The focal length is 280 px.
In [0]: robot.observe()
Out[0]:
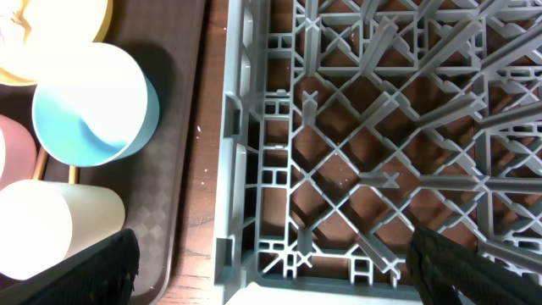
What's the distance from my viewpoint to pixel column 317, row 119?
Approximately 0.275 m.
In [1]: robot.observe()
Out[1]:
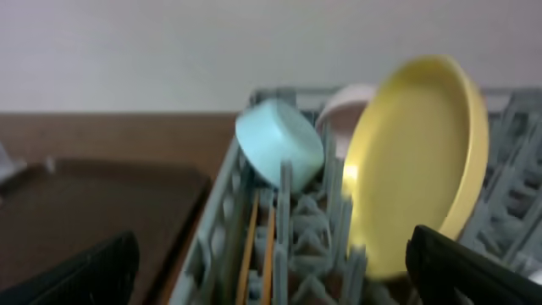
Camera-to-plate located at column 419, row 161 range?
Somewhere near 0.233 m.
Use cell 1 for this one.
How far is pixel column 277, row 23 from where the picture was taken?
Pixel column 277, row 23 sits about 0.524 m away.
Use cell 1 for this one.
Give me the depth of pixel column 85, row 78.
It's 0.606 m away.
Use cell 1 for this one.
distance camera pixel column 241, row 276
Roughly 0.252 m.
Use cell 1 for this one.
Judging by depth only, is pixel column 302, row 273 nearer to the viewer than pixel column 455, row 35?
yes
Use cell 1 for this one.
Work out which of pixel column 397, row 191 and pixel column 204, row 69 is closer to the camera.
Closer: pixel column 397, row 191
